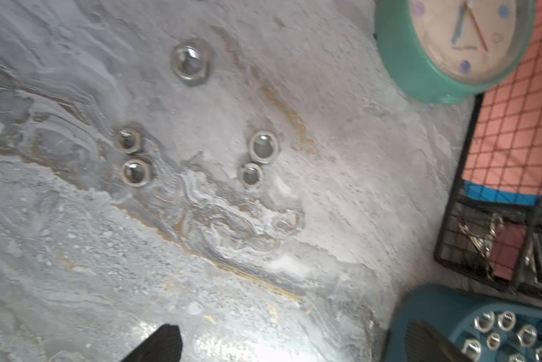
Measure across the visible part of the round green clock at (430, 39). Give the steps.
True size: about 12.2 cm
Opposite edges: (376, 39), (529, 39)
Size in the image = 529 - 376 = 153 px
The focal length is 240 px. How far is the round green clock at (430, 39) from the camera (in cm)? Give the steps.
Distance from the camera = focal length * true size / size in the image = 240 * 12.2 / 153 = 19.1 cm
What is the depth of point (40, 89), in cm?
15.9
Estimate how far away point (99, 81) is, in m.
0.166
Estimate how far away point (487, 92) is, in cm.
22.4
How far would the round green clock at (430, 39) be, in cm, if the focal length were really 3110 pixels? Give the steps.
Distance from the camera = focal length * true size / size in the image = 3110 * 12.2 / 153 = 248.0 cm
